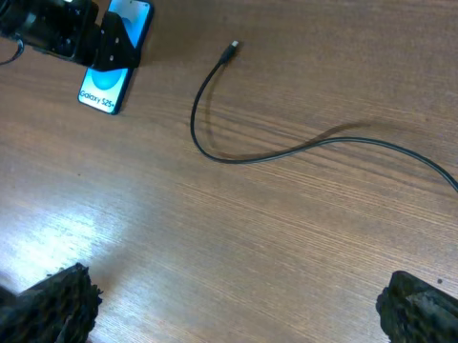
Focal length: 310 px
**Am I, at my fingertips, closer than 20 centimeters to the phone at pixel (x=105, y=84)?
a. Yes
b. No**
b

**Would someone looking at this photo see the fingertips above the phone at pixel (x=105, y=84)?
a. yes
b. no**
b

